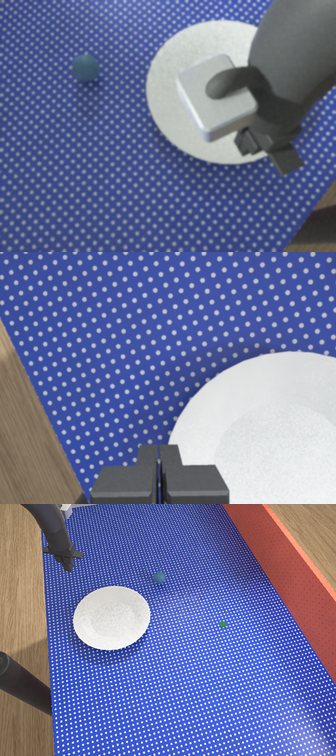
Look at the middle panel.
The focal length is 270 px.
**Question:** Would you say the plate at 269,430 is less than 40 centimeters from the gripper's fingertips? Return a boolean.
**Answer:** True

